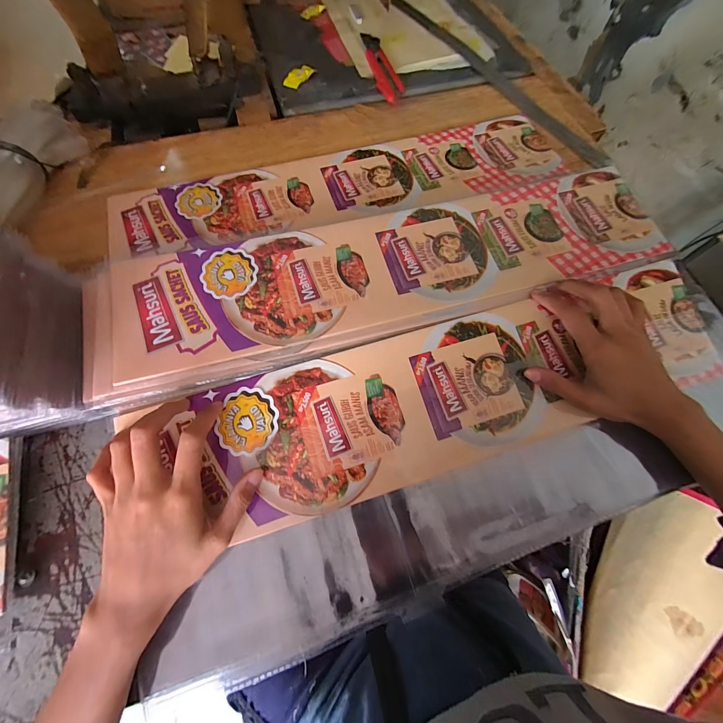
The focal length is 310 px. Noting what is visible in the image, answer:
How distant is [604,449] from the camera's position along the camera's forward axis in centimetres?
28.0

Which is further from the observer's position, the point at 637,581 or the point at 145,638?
the point at 637,581

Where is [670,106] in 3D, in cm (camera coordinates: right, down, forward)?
(77.1, -63.6, 77.6)

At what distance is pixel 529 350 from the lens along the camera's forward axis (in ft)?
0.971

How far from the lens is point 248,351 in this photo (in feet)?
0.910

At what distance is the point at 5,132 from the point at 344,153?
0.380 m

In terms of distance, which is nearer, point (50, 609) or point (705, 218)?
point (50, 609)

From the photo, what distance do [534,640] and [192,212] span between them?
2.073ft

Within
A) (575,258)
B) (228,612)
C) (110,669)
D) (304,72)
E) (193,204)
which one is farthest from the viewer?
(304,72)

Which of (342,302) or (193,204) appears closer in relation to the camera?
(342,302)

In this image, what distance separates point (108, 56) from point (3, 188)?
0.235 m

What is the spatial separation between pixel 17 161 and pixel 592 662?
43.82 inches

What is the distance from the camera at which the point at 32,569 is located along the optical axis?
0.239m

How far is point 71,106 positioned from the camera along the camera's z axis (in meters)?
0.424

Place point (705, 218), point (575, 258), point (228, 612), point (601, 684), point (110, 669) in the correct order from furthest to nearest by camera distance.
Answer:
point (705, 218) > point (601, 684) > point (575, 258) > point (228, 612) > point (110, 669)

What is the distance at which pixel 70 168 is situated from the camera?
1.252 ft

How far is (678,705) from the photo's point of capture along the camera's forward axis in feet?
1.588

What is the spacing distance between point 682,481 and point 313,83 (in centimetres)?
65.0

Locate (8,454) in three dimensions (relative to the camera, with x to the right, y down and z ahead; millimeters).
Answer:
(-280, 74, 247)

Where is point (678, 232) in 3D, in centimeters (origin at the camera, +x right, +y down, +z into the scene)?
(79.3, -32.3, 78.0)

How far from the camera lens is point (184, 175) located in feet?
1.268

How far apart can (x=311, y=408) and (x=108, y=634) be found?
0.190 metres

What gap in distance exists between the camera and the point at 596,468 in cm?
27.7
